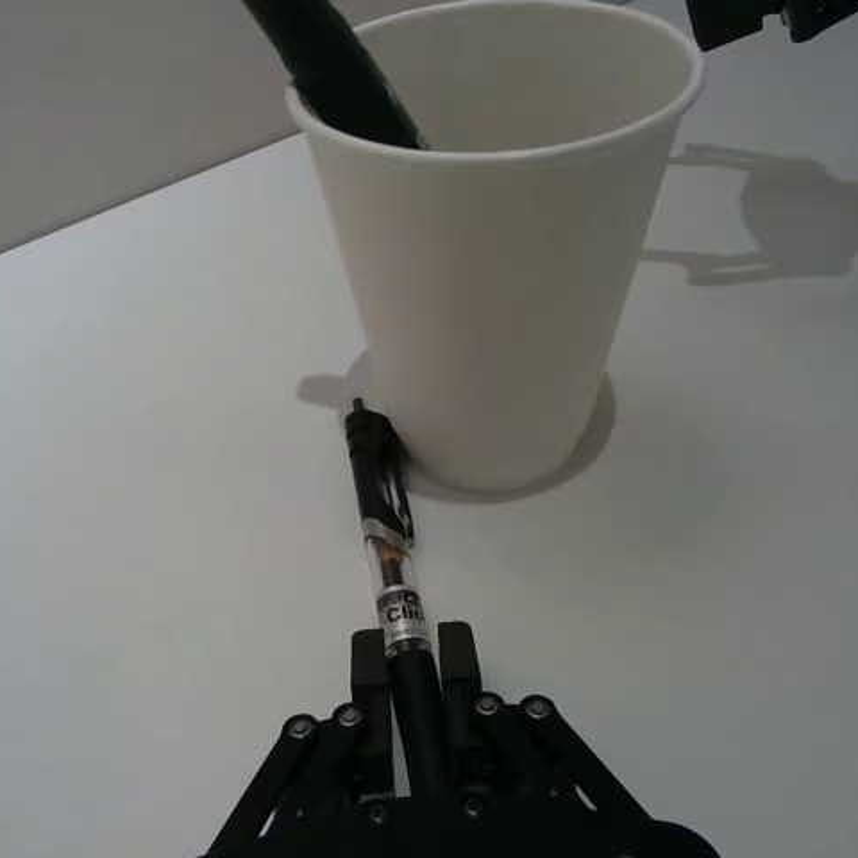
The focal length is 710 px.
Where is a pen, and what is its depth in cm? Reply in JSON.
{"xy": [333, 70], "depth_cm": 14.2}
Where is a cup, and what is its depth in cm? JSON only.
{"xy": [492, 245], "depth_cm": 14.5}
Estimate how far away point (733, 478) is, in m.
0.241
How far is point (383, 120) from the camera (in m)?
0.150
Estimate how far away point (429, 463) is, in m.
0.233
